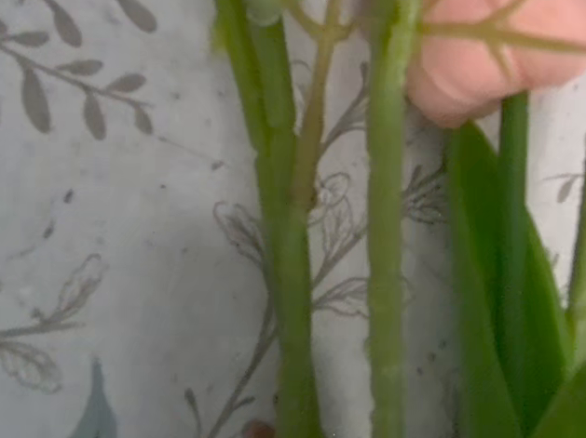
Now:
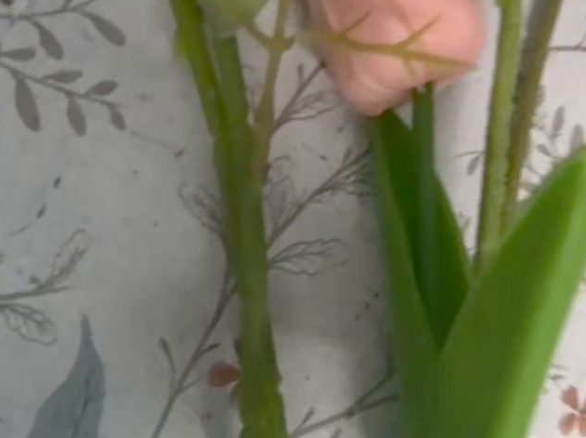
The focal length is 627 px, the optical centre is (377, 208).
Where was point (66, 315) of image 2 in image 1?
[74, 358]
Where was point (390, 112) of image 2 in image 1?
[471, 125]
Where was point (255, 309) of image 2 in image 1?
[298, 359]
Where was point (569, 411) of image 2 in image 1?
out of view
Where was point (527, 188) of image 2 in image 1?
out of view
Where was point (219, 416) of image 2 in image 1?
out of view
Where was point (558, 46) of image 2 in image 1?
out of view
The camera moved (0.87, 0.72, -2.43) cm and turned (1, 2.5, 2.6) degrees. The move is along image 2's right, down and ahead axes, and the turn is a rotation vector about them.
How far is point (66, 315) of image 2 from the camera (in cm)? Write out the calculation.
In image 1: (74, 358)
Lens distortion: small, but non-square pixels can throw off triangulation
Depth ~ 12.4 cm
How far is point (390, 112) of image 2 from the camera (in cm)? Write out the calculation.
In image 1: (471, 125)
Lens distortion: small, but non-square pixels can throw off triangulation
Depth ~ 13.5 cm
